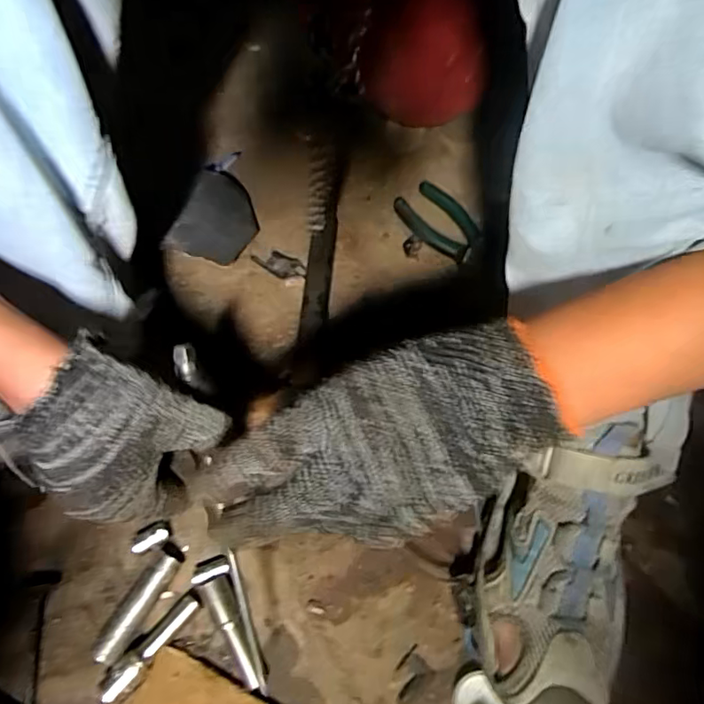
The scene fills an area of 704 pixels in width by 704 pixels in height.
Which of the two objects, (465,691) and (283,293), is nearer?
(465,691)

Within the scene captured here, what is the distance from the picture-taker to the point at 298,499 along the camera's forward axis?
0.744 ft

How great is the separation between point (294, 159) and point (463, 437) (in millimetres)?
497

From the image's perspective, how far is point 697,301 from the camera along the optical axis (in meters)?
0.204

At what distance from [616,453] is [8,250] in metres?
0.382

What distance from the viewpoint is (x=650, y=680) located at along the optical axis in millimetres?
370

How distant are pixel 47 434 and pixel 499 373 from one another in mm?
227

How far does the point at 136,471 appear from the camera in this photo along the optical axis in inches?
11.33

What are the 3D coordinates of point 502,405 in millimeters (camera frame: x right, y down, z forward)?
(67, 24, 239)

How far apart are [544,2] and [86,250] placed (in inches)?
10.64

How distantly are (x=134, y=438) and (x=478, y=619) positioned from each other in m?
0.249

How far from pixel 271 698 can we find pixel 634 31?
16.42 inches

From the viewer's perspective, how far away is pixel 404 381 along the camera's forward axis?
239mm

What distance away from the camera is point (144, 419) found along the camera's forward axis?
0.286m

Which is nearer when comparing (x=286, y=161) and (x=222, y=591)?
(x=222, y=591)

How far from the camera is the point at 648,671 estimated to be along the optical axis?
1.223ft

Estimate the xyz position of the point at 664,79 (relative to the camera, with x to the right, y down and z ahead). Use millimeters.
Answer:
(101, -88, 173)

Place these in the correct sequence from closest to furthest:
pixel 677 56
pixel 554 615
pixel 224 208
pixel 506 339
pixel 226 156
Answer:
pixel 677 56, pixel 506 339, pixel 554 615, pixel 224 208, pixel 226 156

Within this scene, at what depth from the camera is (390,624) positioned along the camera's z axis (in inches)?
15.38

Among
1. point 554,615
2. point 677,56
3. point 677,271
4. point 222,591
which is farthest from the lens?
point 222,591

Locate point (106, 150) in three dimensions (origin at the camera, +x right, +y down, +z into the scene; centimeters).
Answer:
(-13.2, -10.9, 29.0)

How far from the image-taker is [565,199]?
0.768ft

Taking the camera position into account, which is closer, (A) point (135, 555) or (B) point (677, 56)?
(B) point (677, 56)
